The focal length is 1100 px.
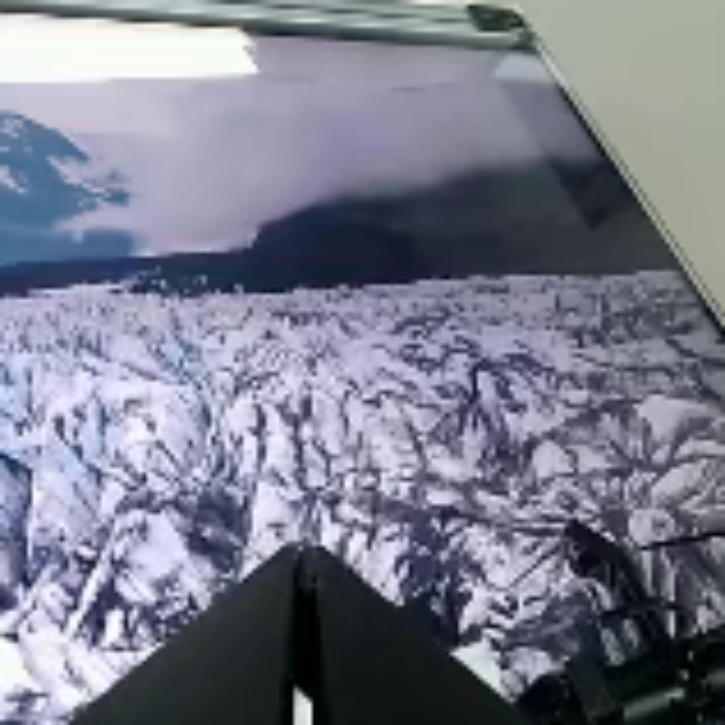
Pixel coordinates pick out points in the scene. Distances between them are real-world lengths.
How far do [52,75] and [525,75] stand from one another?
2.013 ft

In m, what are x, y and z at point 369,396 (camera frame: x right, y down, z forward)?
(0.005, 0.028, 0.903)

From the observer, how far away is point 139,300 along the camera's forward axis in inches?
32.88

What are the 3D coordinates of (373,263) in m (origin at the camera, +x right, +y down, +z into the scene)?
(0.010, -0.089, 1.000)

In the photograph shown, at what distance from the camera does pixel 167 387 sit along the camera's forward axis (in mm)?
801

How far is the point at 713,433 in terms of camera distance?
111.5 cm

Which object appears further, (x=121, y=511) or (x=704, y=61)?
(x=704, y=61)

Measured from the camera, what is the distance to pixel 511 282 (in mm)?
1089

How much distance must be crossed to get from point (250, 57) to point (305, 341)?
0.340 meters

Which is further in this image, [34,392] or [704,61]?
[704,61]

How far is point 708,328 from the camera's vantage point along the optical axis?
1.217m

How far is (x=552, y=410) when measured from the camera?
3.319 ft

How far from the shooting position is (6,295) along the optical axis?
77.3 centimetres

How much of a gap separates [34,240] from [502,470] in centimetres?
42.3

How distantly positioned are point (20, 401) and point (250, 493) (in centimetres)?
17.4

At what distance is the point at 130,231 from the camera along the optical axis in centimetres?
87.0

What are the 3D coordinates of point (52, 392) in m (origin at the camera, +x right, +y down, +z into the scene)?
(-0.213, 0.020, 0.748)

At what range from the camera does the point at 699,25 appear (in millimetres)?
1218

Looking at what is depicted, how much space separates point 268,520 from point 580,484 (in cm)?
32.1

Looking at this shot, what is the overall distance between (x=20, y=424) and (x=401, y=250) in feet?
1.418

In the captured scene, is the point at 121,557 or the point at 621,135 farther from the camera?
the point at 621,135
